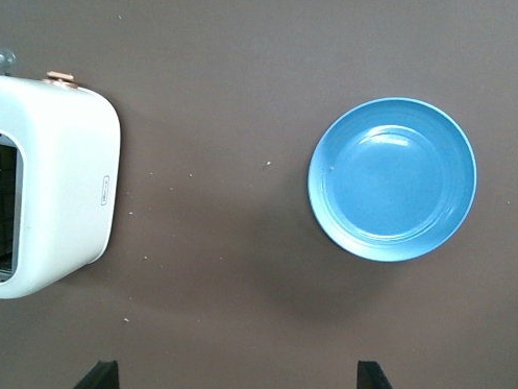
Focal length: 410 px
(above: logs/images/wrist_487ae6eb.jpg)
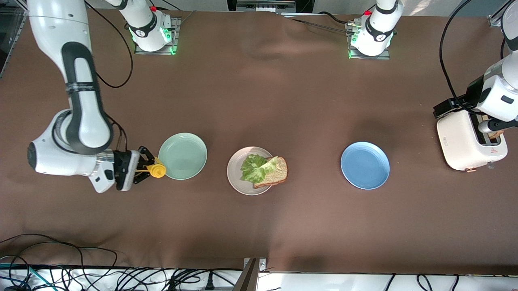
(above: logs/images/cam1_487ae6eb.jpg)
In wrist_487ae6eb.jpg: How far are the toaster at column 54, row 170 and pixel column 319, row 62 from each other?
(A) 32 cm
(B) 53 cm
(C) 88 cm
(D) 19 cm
(A) 32 cm

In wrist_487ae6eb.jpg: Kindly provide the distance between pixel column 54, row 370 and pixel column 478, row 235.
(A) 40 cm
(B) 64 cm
(B) 64 cm

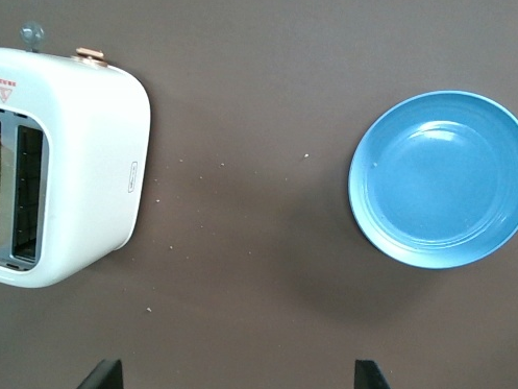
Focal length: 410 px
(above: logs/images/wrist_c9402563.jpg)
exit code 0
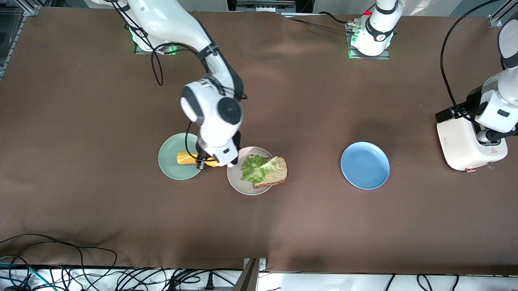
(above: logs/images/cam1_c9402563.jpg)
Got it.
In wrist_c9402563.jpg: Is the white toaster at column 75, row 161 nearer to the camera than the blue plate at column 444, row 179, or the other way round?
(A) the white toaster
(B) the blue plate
(A) the white toaster

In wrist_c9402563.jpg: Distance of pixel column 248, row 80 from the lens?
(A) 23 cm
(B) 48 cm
(B) 48 cm

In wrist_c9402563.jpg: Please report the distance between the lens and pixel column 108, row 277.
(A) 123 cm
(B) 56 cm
(B) 56 cm

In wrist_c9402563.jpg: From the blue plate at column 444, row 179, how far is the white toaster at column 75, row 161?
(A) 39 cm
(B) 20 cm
(A) 39 cm

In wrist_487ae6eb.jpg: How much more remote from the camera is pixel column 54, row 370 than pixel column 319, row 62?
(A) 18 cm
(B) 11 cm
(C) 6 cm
(B) 11 cm

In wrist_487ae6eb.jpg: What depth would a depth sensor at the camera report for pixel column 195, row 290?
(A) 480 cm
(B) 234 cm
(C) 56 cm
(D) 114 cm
(C) 56 cm

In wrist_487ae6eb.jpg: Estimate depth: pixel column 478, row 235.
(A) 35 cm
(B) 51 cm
(B) 51 cm

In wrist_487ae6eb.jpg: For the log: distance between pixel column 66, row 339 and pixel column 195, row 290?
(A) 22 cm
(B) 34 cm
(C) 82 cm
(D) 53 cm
(A) 22 cm

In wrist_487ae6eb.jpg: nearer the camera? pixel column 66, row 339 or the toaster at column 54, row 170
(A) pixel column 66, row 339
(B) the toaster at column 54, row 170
(B) the toaster at column 54, row 170

